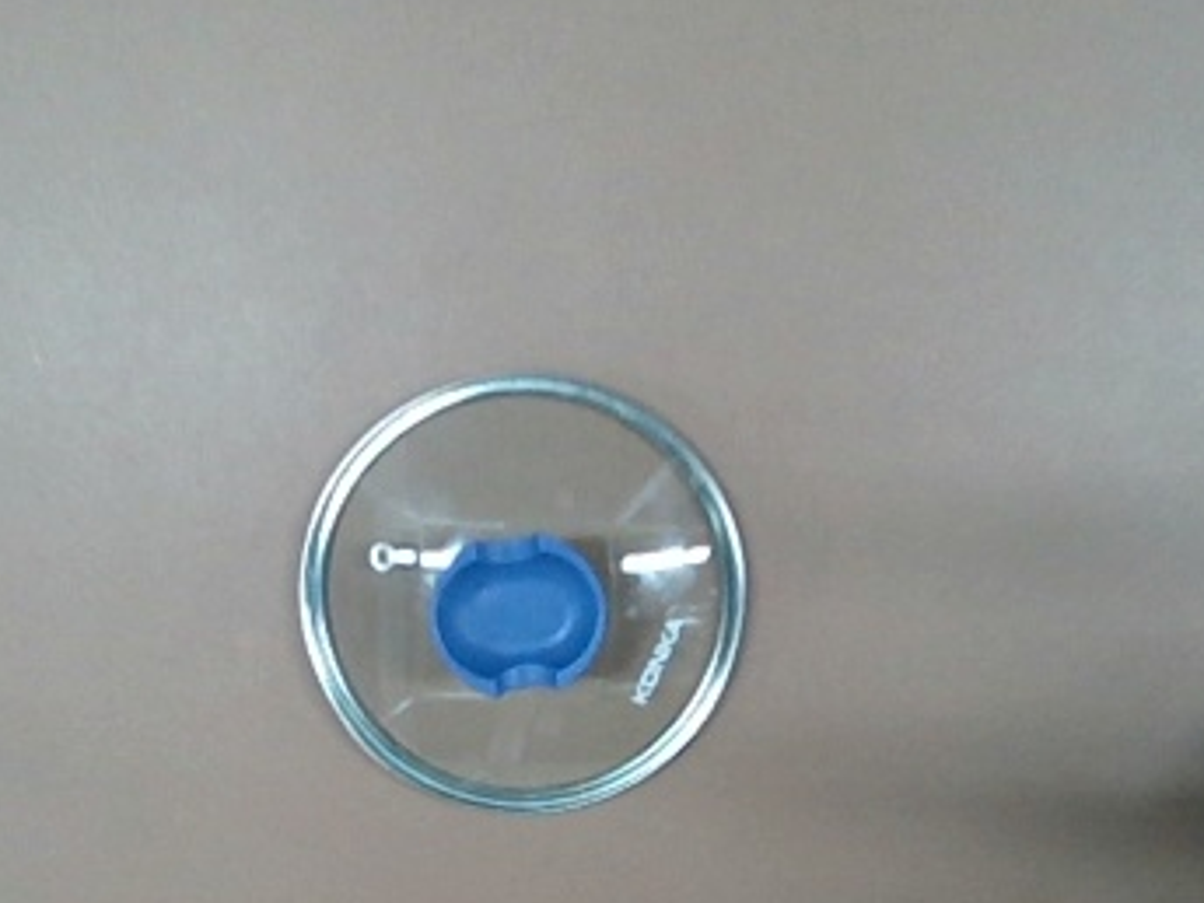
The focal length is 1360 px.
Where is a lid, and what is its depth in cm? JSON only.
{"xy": [526, 589], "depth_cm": 47.5}
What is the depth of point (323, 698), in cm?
54.9
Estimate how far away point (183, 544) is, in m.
0.540
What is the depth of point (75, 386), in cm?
53.1
